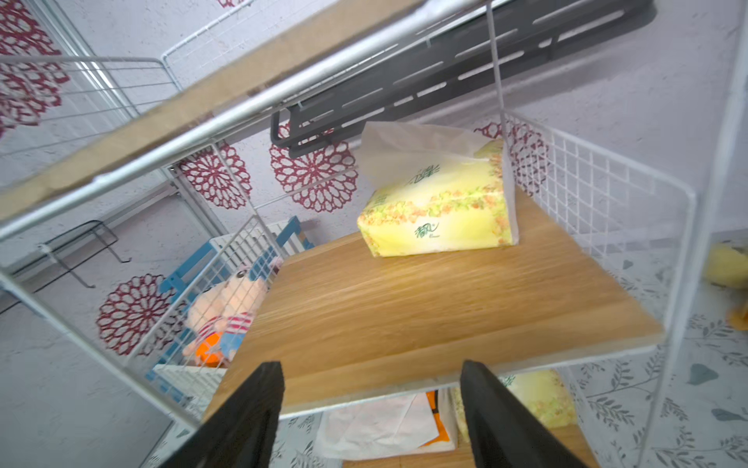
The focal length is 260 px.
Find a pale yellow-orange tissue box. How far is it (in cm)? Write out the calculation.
Location: (442, 210)
Opposite edges: (363, 210), (504, 190)
Span in the image = √((504 − 363)² + (210 − 190)²) = 142 px
Actual span ≈ 11.3 cm
Depth = focal length × actual span / span in the image = 260 × 11.3 / 142 = 20.7 cm
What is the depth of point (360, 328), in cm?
20.4
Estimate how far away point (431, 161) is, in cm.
23.3
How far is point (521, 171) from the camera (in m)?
0.479
